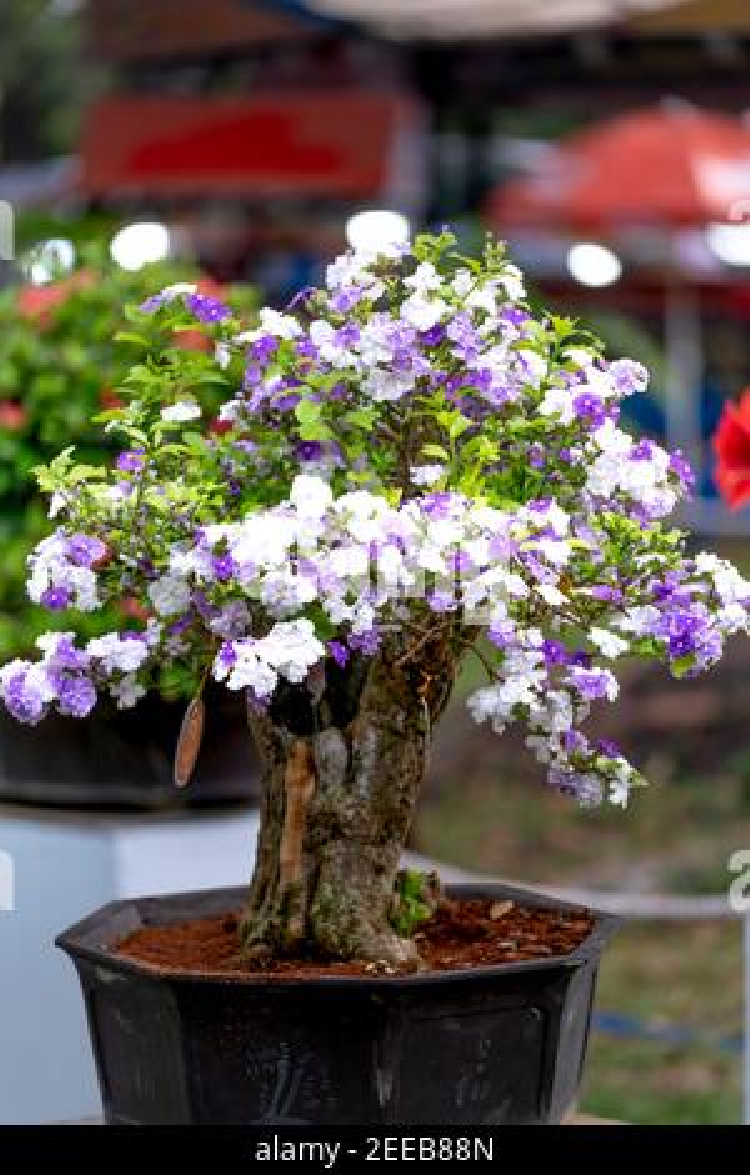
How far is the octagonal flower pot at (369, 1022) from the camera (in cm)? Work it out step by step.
Edges: (56, 945), (605, 945)
True size: about 32.4 cm
Size in pixels = 605 - 56 = 549 px
Focal length: about 3110 px
Distance from the camera = focal length * true size / size in pixels = 3110 * 32.4 / 549 = 183.5 cm
